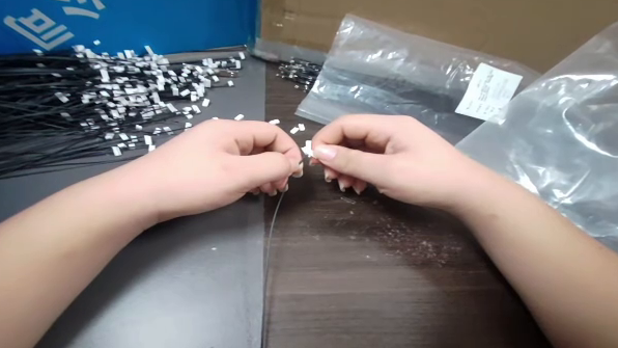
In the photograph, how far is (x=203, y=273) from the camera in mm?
232

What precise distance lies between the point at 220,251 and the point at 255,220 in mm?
44

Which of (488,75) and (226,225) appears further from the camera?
(488,75)

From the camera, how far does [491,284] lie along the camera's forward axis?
0.859 feet

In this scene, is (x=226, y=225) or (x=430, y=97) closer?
(x=226, y=225)

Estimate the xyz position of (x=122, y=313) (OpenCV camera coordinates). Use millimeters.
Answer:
(-128, 125, 207)

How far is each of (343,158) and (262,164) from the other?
0.213 feet

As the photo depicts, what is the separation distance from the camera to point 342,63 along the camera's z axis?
1.238ft

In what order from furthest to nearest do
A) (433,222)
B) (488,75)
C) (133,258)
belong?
(488,75), (433,222), (133,258)

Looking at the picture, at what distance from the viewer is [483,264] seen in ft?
0.889

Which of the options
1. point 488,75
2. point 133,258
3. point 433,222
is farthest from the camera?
point 488,75

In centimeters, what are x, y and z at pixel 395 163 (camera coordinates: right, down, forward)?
(5.7, -0.8, 22.2)

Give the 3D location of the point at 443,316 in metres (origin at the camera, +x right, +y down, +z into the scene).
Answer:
(0.103, 0.143, 0.235)

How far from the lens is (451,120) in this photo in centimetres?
37.4

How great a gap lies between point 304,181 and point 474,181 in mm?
142

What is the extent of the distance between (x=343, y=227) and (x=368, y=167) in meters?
0.083

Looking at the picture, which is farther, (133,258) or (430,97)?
(430,97)

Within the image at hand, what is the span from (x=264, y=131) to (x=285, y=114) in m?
0.140

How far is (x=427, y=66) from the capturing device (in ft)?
1.214

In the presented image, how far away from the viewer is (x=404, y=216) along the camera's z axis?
29.6cm

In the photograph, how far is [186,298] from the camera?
0.218 m

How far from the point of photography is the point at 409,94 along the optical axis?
0.376 m

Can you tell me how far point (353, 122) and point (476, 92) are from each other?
0.198 meters
